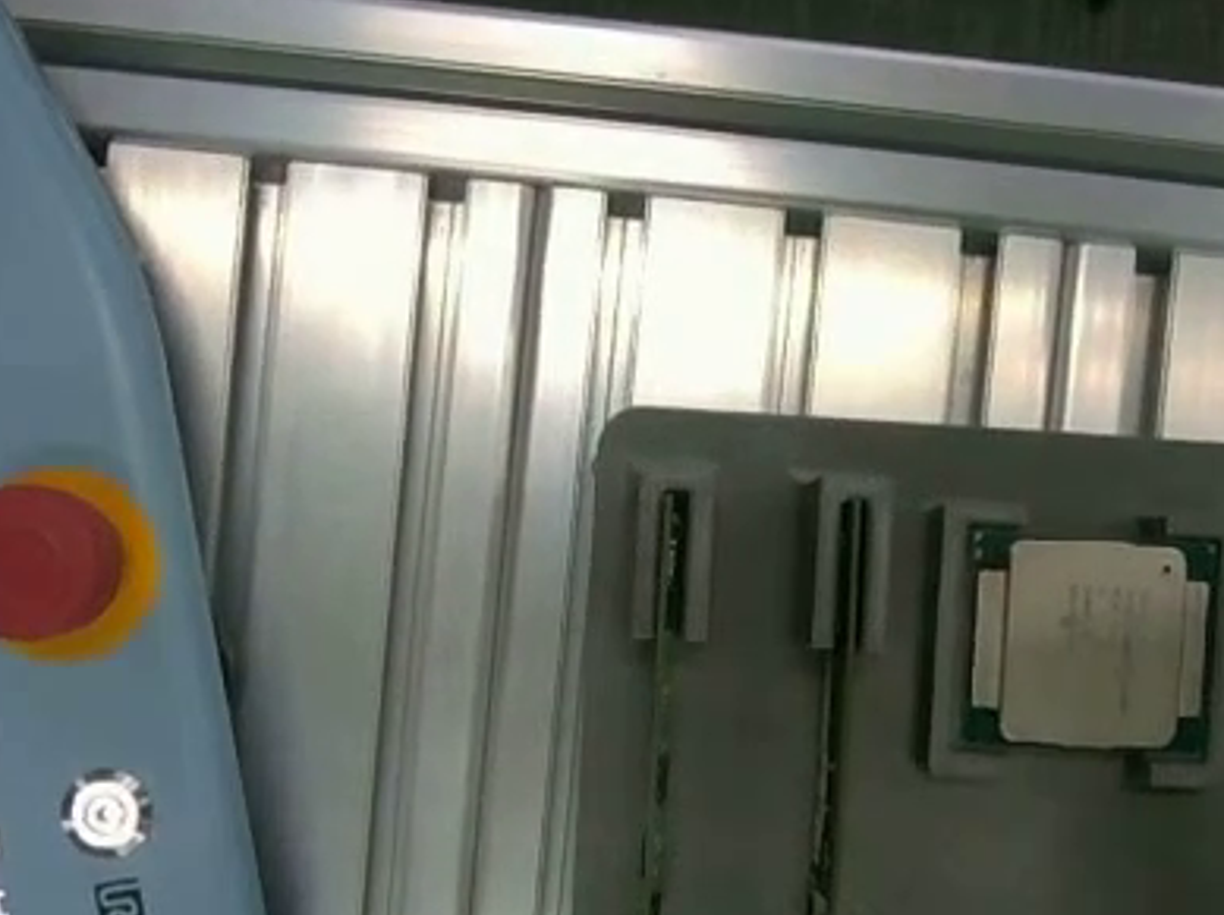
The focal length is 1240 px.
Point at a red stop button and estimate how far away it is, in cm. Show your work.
Position in the image: (36, 554)
Edges: (34, 485), (34, 639)
Apparent size = 639 - 485 = 154 px
Physical size ~ 2.8 cm
Depth = focal length * physical size / apparent size = 1240 * 2.8 / 154 = 22.5 cm
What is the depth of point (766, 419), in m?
0.271
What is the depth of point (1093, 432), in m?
0.279
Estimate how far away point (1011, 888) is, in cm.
27.4
